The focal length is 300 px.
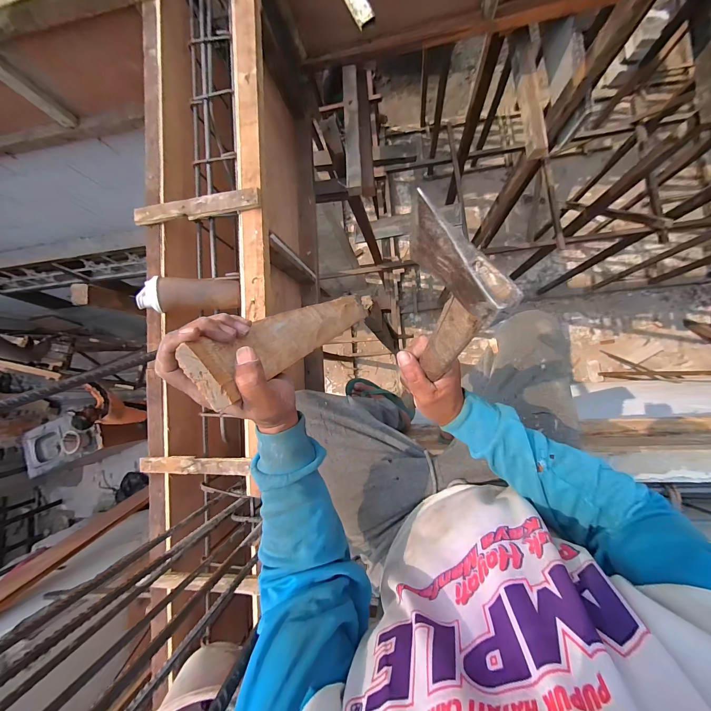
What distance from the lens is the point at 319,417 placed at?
1.966 ft

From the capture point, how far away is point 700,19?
97.1 cm

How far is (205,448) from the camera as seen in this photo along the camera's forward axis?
2.498 ft

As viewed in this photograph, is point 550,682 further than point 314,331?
No

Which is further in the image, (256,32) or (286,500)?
(256,32)

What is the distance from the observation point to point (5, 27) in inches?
34.79

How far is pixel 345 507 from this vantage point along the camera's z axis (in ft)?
1.763

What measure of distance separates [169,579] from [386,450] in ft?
1.933

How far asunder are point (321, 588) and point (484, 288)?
357 mm

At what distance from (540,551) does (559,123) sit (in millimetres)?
1233

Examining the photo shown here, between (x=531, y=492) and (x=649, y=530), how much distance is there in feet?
0.329

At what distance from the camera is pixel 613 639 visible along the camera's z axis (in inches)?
7.53

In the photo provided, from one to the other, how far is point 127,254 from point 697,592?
2.851m

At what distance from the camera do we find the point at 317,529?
33.7 centimetres

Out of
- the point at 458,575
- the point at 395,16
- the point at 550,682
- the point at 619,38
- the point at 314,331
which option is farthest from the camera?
the point at 395,16

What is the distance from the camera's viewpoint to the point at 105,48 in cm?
97.0

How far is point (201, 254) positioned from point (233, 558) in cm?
70.5

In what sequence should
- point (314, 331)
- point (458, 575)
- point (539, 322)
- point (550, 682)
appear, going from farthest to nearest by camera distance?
point (539, 322) > point (314, 331) > point (458, 575) > point (550, 682)

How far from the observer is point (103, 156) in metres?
1.431

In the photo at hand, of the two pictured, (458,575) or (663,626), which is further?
(458,575)

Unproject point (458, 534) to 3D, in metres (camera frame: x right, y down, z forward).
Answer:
(0.121, 0.211, 0.354)

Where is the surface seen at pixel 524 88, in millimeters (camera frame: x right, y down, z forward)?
(570, -902, 1014)

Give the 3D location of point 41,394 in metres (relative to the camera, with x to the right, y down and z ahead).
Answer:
(-0.525, 0.066, 0.501)
